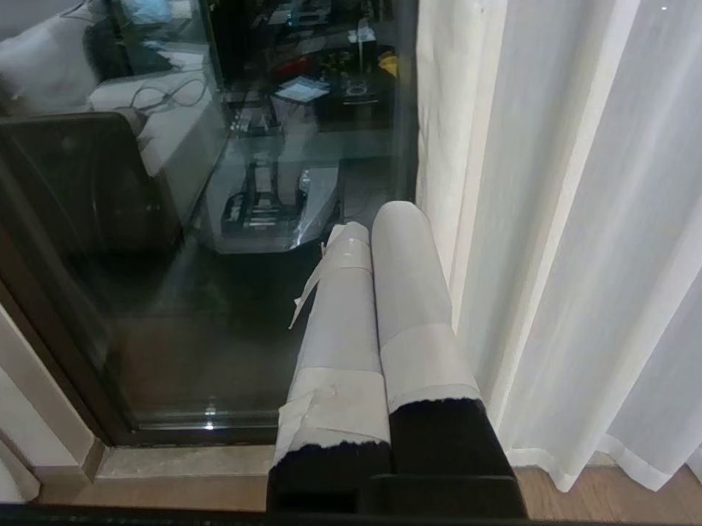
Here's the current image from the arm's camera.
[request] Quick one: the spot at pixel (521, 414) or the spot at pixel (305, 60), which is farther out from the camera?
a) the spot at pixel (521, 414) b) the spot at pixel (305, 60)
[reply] a
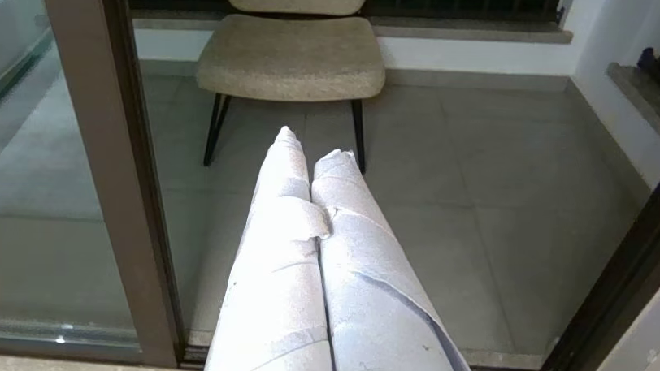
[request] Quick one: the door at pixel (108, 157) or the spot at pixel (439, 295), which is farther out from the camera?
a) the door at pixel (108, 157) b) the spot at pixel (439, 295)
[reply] b
